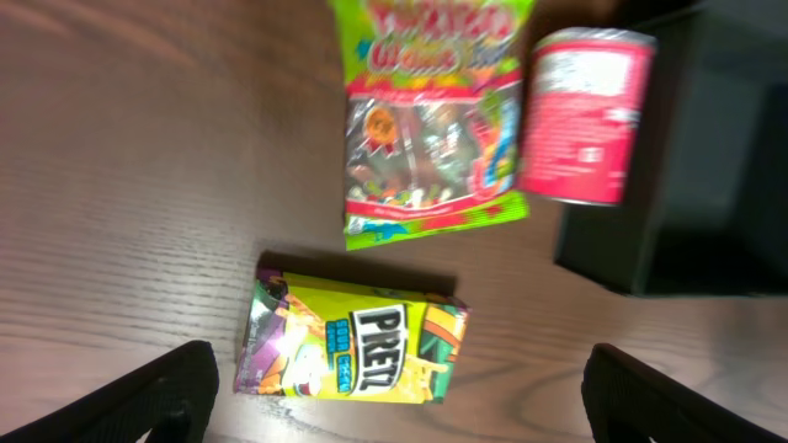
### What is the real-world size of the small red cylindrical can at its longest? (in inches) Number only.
4.0

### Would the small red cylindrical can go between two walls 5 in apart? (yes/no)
yes

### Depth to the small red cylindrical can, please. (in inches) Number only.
9.2

